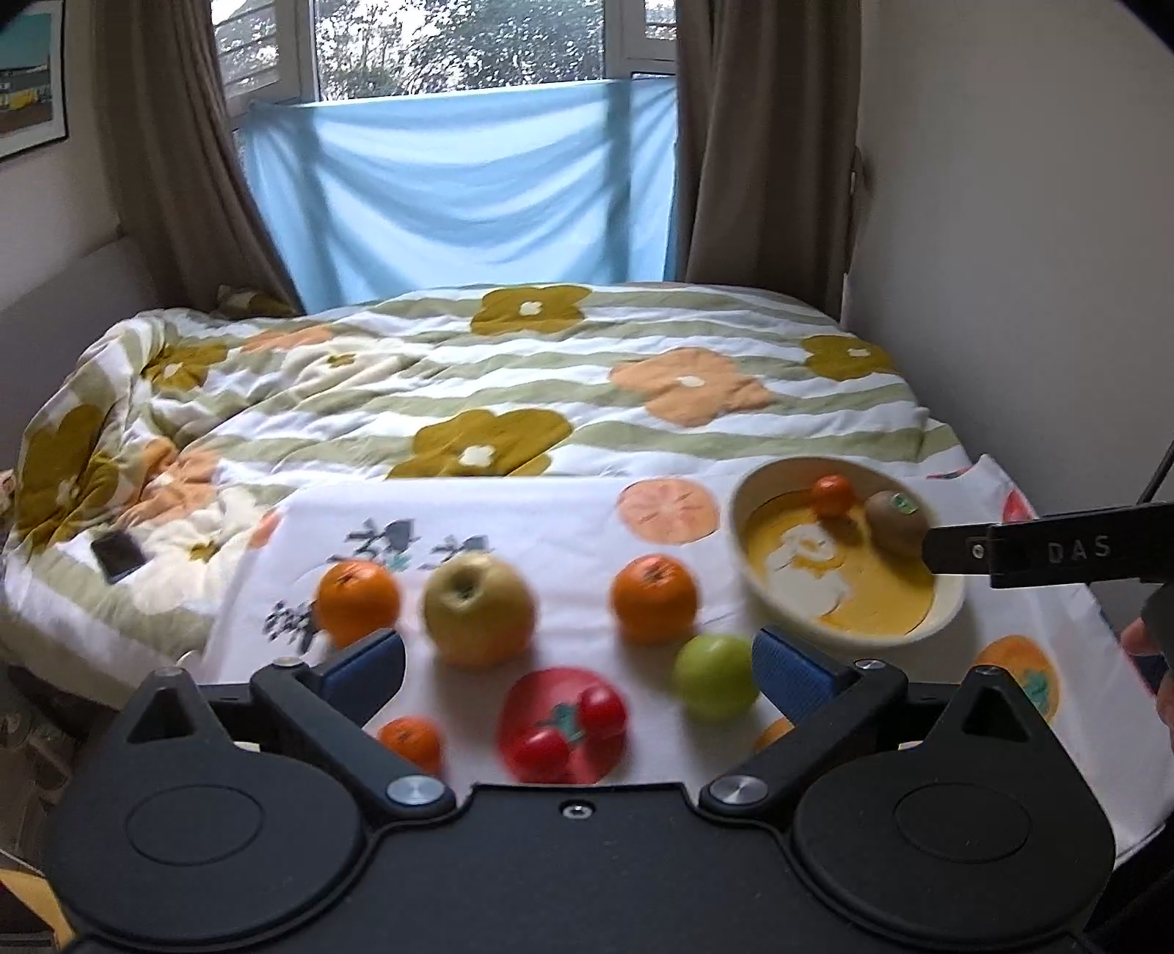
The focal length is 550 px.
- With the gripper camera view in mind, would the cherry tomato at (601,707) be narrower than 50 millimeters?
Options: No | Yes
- Yes
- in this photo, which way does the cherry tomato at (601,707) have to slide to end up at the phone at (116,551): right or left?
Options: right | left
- left
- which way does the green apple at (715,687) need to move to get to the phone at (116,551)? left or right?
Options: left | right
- left
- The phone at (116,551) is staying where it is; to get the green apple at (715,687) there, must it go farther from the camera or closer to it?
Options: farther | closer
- farther
